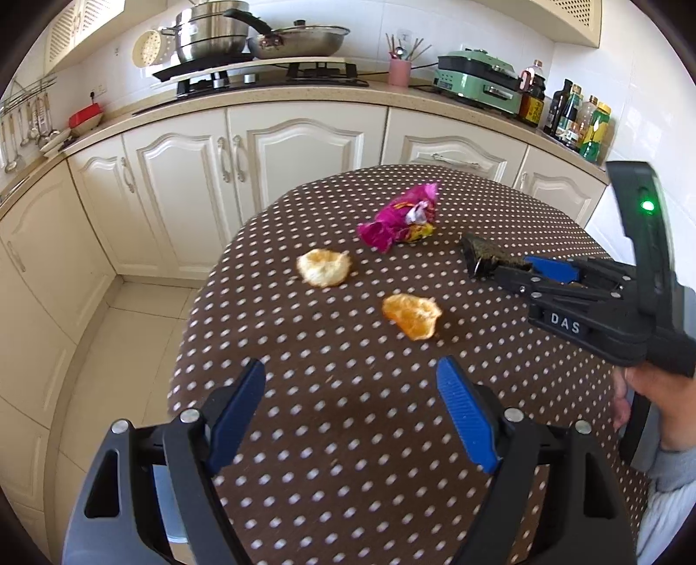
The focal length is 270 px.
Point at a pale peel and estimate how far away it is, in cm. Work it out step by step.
Location: (324, 267)
Edge pixels: (296, 268), (350, 268)
Size in the image = 350 - 296 = 54 px
Actual size: about 3.9 cm
Distance = focal length * actual size / size in the image = 270 * 3.9 / 54 = 19.5 cm
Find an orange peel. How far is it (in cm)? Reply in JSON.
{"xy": [411, 315], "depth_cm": 16.8}
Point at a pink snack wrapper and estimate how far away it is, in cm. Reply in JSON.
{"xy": [400, 215], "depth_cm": 20.8}
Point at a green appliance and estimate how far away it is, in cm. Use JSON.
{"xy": [479, 83], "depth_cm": 53.1}
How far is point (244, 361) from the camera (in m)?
0.143
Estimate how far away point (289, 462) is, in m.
0.109
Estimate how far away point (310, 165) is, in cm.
65.1
